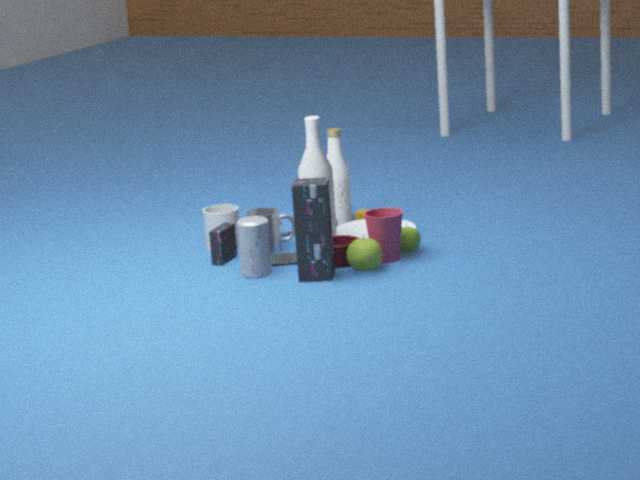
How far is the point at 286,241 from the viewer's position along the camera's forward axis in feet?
10.98

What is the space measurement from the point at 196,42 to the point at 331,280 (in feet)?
12.79

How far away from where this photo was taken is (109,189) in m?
4.05

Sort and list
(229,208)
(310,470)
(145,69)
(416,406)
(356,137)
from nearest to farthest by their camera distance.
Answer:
(310,470) → (416,406) → (229,208) → (356,137) → (145,69)

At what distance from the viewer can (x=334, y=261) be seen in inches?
125.16

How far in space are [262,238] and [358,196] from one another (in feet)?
2.29

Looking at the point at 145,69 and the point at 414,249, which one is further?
the point at 145,69

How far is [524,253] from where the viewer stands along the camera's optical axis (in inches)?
125.72

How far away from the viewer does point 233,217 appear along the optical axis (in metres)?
3.35

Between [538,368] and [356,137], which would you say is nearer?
[538,368]

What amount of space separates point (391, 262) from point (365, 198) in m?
0.59

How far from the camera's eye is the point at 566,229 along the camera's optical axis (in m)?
3.35

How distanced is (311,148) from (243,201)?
1.958 ft

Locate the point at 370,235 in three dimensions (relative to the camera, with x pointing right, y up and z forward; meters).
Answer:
(0.108, 0.010, 3.183)

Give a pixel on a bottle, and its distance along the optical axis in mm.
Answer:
(339, 177), 3466 mm

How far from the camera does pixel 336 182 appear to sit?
3.47 m

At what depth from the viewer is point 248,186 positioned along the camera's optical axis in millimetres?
3974

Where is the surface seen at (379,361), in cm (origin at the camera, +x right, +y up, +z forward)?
(10.5, -21.4, 261.4)
